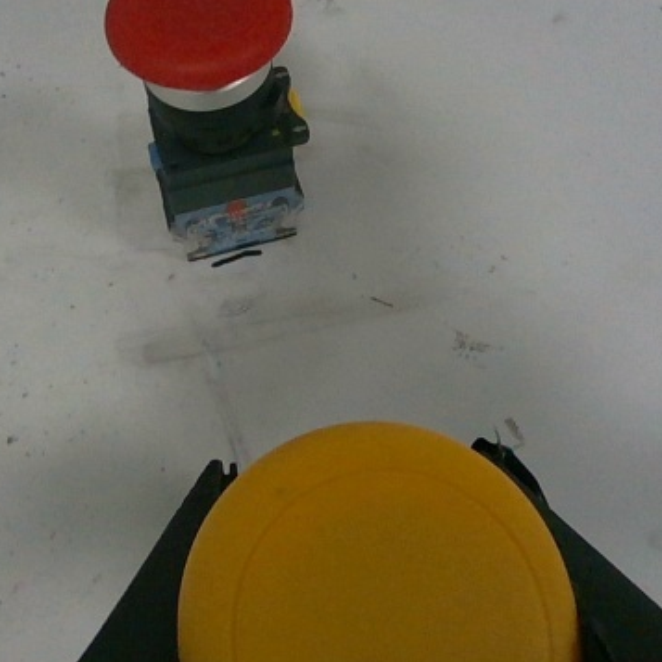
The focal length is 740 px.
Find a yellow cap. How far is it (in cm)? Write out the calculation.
Position in the image: (375, 590)
Edges: (184, 581), (568, 581)
Size in the image = 568 − 184 = 384 px
Actual size ≈ 3.6 cm
Depth = focal length × actual size / size in the image = 740 × 3.6 / 384 = 6.9 cm
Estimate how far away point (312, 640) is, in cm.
6.5
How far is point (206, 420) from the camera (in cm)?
18.7
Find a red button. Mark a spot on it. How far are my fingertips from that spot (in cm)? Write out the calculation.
Where the fingertips would meet: at (316, 469), depth ≈ 10.0 cm
Red button: at (197, 17), depth ≈ 14.5 cm
Forward = object depth − fingertip depth = 14.5 − 10.0 = 4.5 cm
Right of the fingertips ≈ -2.0 cm
Down from the fingertips ≈ -7.9 cm
Total distance = √(forward² + right² + down²) = √(4.5² + (-2.0)² + (-7.9)²) = 9.3 cm
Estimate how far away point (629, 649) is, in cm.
6.5
